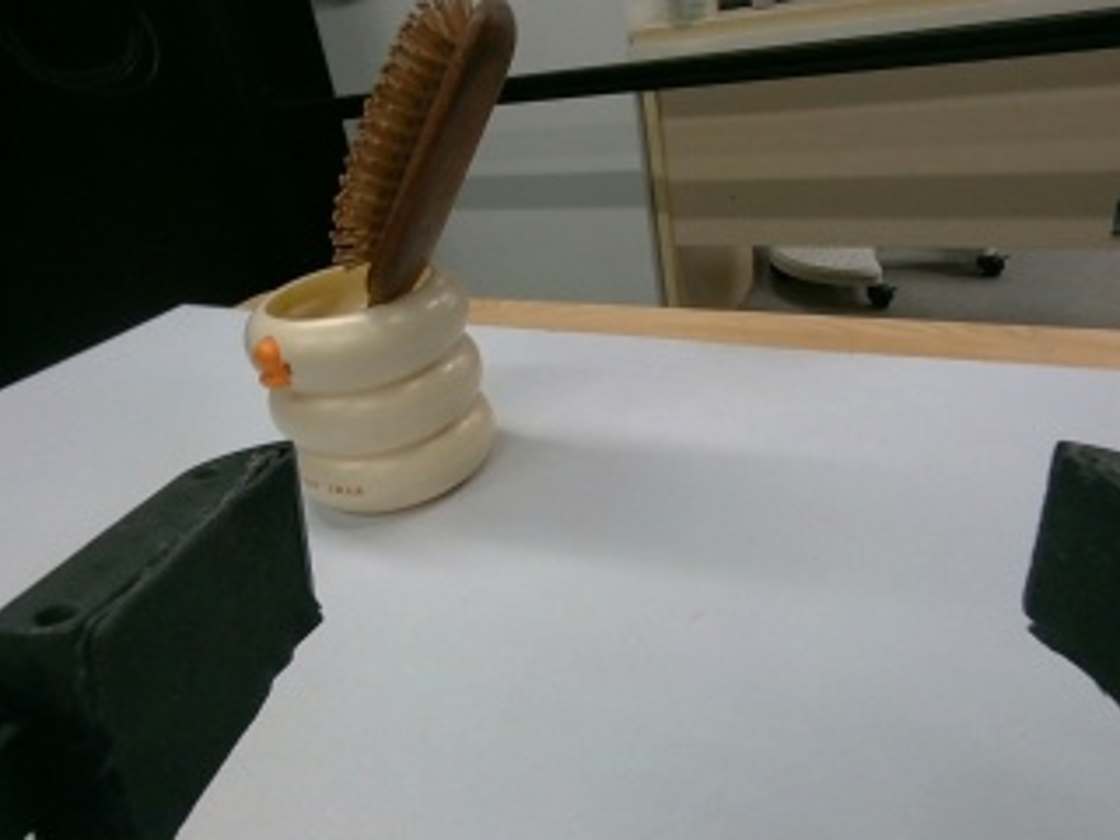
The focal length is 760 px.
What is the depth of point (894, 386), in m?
0.397
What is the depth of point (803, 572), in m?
0.287
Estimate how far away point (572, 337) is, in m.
0.513
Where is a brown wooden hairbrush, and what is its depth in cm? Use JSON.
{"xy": [432, 103], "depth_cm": 28.2}
